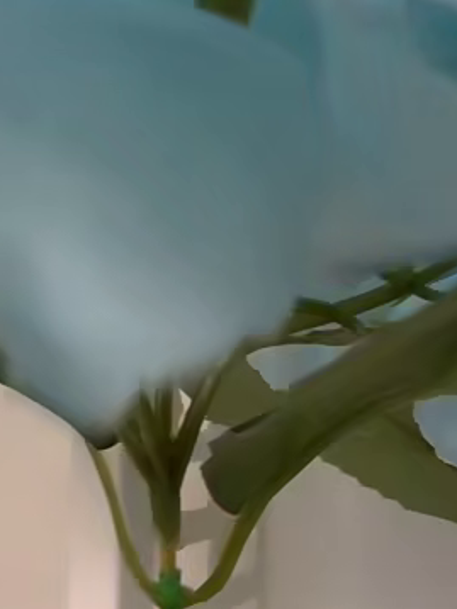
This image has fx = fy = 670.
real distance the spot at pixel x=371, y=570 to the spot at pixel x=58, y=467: 14.7 cm.
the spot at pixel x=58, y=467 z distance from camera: 30.6 cm.
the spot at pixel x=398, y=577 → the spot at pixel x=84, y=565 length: 12.3 cm.
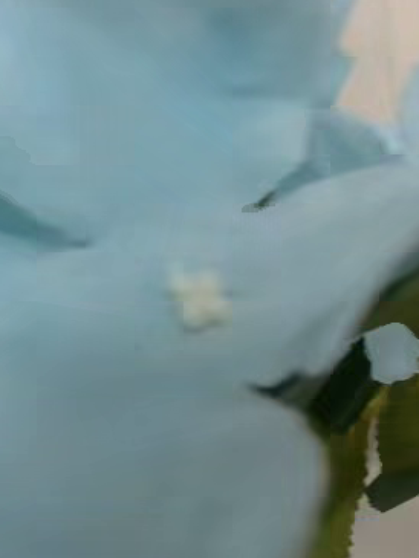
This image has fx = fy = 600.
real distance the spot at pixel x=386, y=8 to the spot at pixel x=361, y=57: 2.3 cm.
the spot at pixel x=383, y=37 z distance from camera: 20.0 cm.
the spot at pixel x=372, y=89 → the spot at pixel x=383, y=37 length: 2.0 cm.
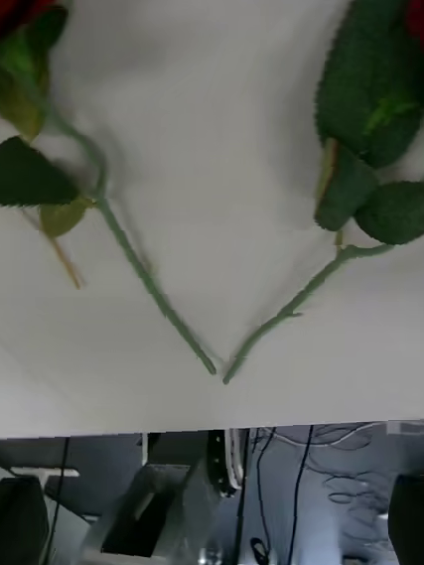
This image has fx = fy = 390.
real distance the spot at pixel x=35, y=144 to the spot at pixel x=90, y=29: 6.8 cm.
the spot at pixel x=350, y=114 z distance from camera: 16.0 cm.
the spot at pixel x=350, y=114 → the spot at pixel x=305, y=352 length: 17.6 cm.
